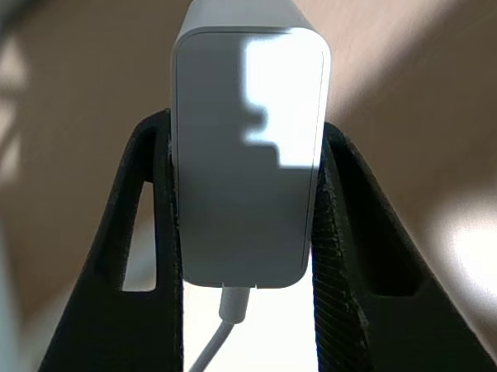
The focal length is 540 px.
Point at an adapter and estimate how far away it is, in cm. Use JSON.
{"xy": [250, 138], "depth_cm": 10.3}
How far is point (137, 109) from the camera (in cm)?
29.3
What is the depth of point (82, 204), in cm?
29.3
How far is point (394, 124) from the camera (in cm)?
27.8
